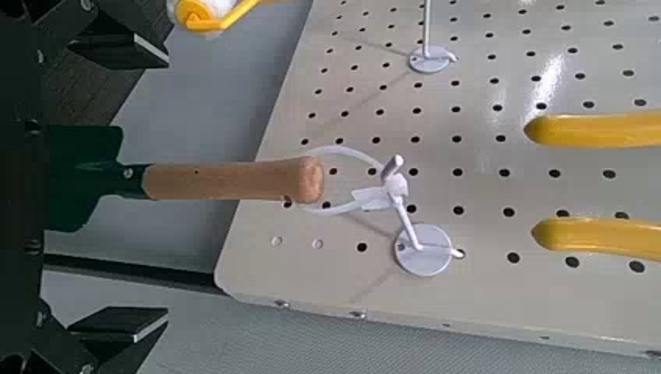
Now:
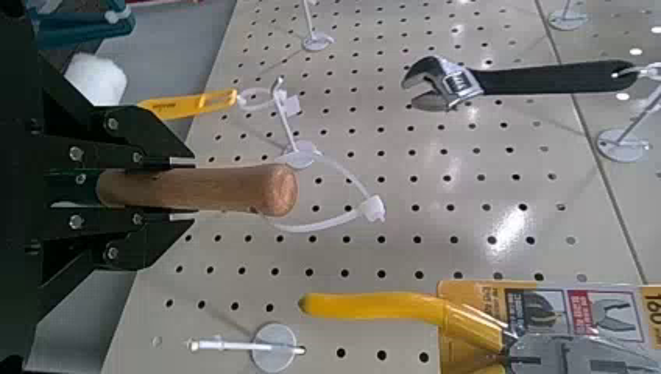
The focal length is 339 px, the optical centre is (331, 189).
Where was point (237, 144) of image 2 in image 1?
[352, 55]
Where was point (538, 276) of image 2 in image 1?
out of view
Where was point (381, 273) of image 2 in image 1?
[554, 172]
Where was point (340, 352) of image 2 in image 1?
[512, 257]
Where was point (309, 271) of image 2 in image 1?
[457, 171]
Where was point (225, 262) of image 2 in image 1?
[350, 164]
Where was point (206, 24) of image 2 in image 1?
out of view
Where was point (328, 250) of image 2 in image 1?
[477, 150]
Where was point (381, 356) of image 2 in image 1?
[571, 262]
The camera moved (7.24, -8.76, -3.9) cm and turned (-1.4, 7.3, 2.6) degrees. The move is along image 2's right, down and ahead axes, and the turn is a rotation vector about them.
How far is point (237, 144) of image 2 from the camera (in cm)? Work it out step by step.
Same point in image 1: (352, 55)
Lens distortion: small
Corrected for the turn = (352, 55) rotated by (1.4, -7.3, -2.6) degrees = (302, 45)
Parallax in y = 45 - 144 = -99 px
Pixels from centre = 45 - 189 = -144 px
Depth = (focal length · move down - pixels from centre · move ahead) / parallax = (339 · (-8.76) - (-144) · (-3.9)) / (-99) = (-2969.64 - 561.6) / (-99) = -3531.24 / (-99) = 35.7 cm
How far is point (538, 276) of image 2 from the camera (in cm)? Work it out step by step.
Same point in image 1: out of view, so can't triangulate
Depth ≈ 24.7 cm
